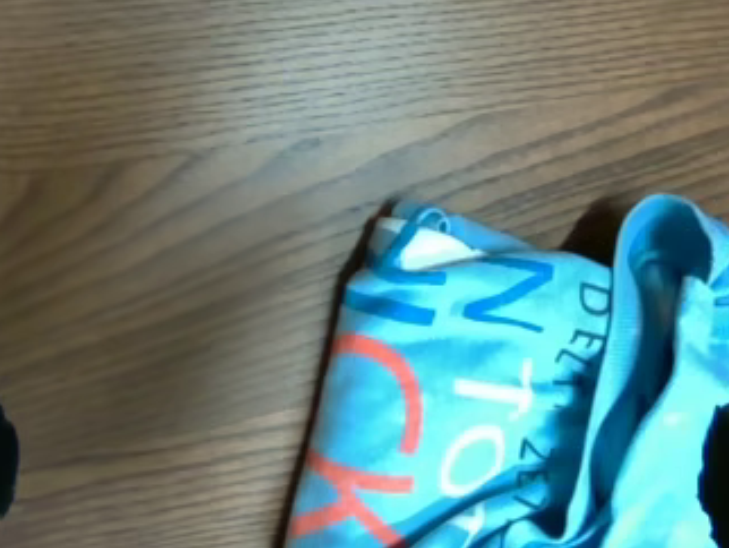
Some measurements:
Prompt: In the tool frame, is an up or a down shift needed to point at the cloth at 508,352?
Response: Down.

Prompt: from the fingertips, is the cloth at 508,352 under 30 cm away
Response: Yes.

